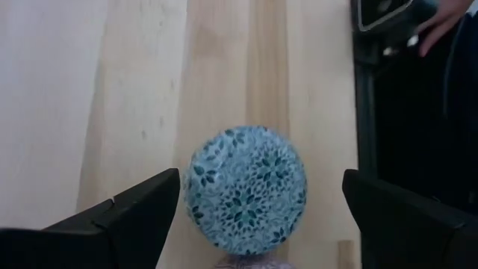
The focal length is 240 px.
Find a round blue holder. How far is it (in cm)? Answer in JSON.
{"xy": [246, 186], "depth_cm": 10.9}
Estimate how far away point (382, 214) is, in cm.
8.2
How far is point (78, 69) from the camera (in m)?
0.128
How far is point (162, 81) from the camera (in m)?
0.143
